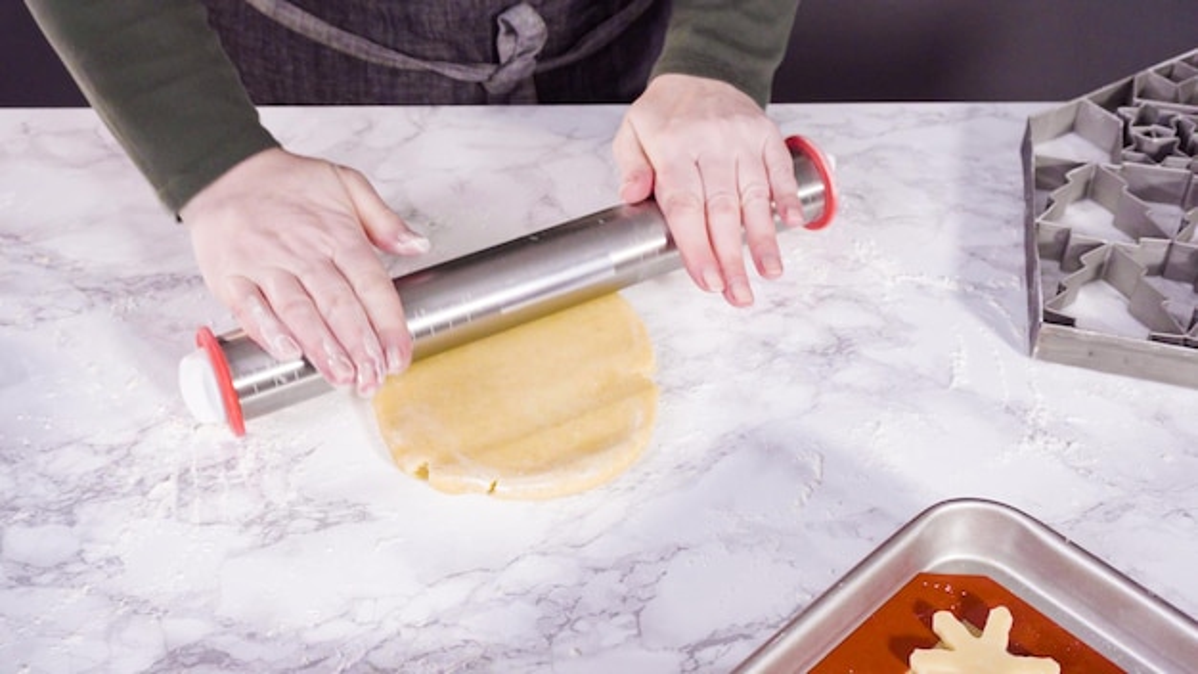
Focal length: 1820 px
From the lens, the sugar cookie dough at [527, 406] is about 111.3 centimetres away.
Measured from the camera, the stainless steel rolling pin at [479, 297] is 111.9 centimetres away.
The depth of the spot at [684, 234] is 115.2 centimetres.
Looking through the camera, the spot at [337, 293] is about 107.7 centimetres away.
The spot at [494, 427] sits 109.9 centimetres from the camera.
